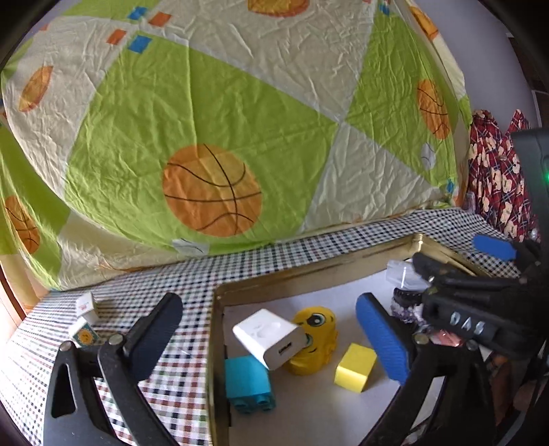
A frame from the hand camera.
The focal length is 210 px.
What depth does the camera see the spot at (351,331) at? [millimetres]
185mm.
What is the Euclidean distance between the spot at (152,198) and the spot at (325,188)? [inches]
11.5in.
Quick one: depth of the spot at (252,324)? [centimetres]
14.7cm.
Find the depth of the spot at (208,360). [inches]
5.1in.
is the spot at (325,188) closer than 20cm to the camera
No.
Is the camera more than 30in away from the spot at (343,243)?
No.
